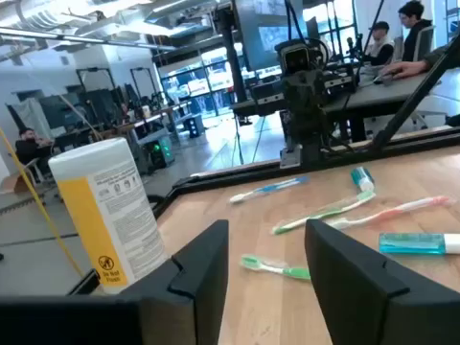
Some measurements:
Quick check: is the hand left or right of the white cap seen at <454, 239> in the frame?
Answer:
Left
Looking at the picture, would you say the toothbrush seen at <254, 263> is left or right of the white cap seen at <454, 239>?
Answer:
Left
Down or up in the image: which way moves the gripper toward the white cap seen at <454, 239>?
Answer:
Down
